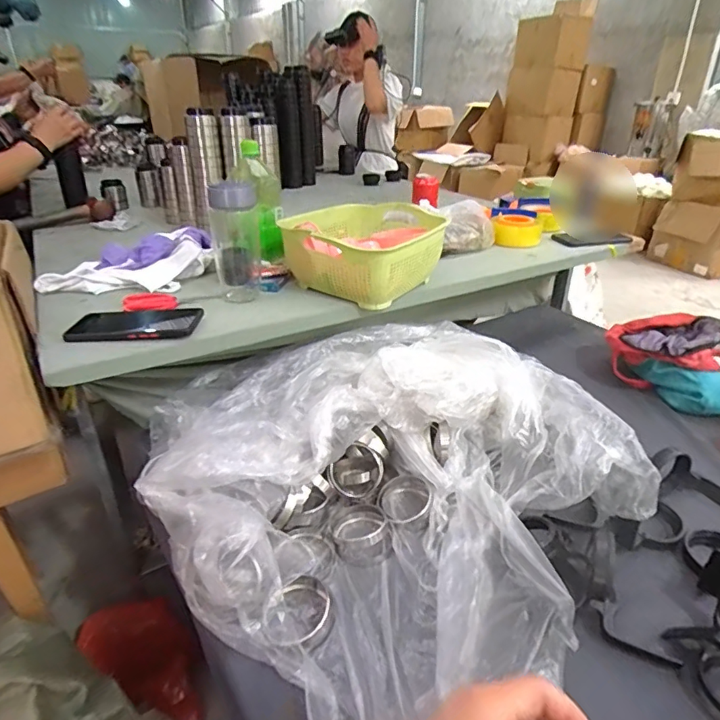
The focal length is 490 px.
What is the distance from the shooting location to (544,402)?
658 millimetres

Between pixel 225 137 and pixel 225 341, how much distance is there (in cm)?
62.1

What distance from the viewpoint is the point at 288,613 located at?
508 mm

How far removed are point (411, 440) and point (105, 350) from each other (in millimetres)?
412

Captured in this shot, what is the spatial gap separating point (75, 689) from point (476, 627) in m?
0.632

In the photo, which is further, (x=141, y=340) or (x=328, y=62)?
(x=328, y=62)

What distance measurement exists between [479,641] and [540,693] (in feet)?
0.610

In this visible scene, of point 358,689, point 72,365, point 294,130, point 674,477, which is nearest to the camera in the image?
point 358,689

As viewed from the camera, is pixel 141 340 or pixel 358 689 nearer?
pixel 358 689

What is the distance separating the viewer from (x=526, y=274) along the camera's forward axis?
0.945m

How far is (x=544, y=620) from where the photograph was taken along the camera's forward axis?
0.433 metres

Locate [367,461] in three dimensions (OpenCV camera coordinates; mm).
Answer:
(11, 144, 709)

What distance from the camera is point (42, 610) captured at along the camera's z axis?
2.702ft

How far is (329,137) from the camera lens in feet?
8.635

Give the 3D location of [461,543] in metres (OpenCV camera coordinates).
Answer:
(0.113, 0.202, 0.554)

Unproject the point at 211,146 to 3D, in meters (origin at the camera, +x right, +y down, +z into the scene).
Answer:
(-0.323, -0.467, 1.066)

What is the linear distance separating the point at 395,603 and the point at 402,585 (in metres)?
0.024

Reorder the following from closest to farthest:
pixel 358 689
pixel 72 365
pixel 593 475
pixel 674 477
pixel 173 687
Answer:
pixel 358 689
pixel 593 475
pixel 72 365
pixel 674 477
pixel 173 687

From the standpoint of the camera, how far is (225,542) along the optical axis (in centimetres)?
49.1

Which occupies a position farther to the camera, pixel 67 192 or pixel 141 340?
pixel 67 192

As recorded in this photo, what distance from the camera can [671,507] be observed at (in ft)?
2.080

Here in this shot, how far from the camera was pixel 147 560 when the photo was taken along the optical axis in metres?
0.955

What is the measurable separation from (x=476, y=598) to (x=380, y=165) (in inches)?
89.08
